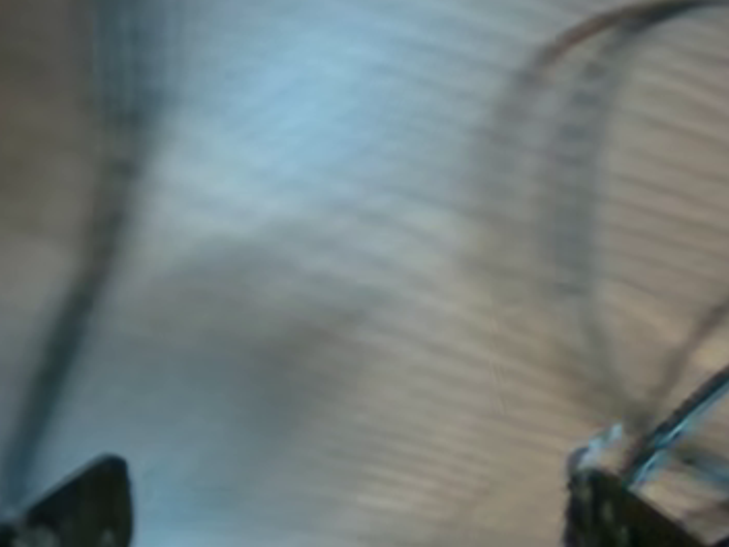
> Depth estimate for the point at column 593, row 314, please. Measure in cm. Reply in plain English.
The point at column 593, row 314 has a depth from the camera of 17.5 cm.
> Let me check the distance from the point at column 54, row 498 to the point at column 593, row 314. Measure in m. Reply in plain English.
The distance separating the point at column 54, row 498 and the point at column 593, row 314 is roughly 0.137 m.
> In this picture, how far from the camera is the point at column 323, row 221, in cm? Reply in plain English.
The distance between the lens and the point at column 323, row 221 is 14.3 cm.
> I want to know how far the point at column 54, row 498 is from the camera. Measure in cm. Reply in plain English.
Seen from the camera, the point at column 54, row 498 lies at a depth of 7.8 cm.
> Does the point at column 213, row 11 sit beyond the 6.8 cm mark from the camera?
Yes.
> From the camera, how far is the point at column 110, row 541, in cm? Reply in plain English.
Seen from the camera, the point at column 110, row 541 lies at a depth of 8.7 cm.
